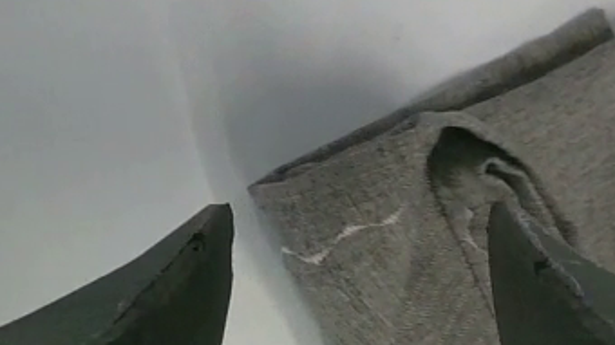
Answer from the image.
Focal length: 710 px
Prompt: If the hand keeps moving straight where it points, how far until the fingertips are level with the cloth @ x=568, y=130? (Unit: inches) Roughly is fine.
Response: 3

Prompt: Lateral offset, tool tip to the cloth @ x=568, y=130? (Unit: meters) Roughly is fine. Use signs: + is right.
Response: 0.07

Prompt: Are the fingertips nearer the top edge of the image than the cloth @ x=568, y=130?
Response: no

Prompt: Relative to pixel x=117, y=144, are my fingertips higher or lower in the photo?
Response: lower

